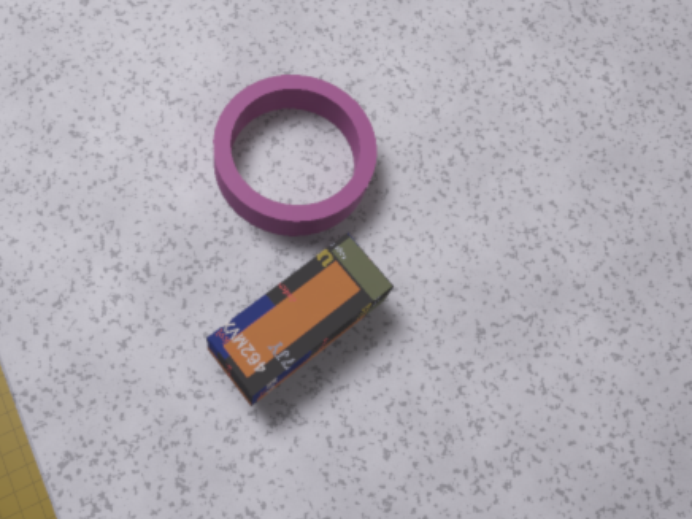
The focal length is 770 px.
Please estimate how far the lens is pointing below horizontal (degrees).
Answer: Roughly 69 deg
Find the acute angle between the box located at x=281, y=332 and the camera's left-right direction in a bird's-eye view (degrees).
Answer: Roughly 40 deg
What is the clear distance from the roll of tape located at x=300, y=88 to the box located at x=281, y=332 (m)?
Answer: Roughly 0.015 metres
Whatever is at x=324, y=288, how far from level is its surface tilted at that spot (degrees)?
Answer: Roughly 0 deg
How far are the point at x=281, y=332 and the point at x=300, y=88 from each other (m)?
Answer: Roughly 0.152 metres
